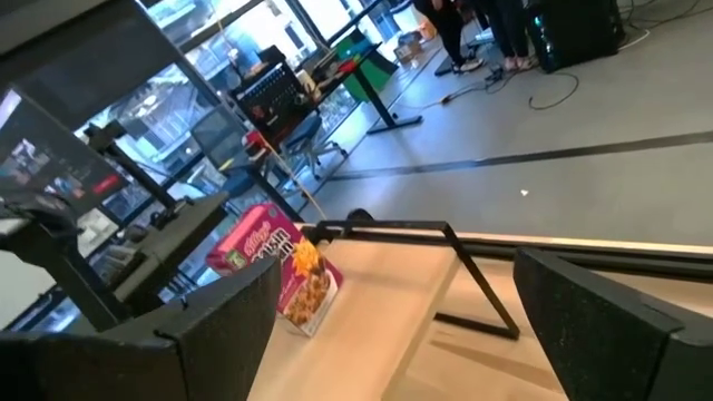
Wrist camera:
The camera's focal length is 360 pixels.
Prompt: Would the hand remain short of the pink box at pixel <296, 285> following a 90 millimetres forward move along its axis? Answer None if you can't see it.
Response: Yep

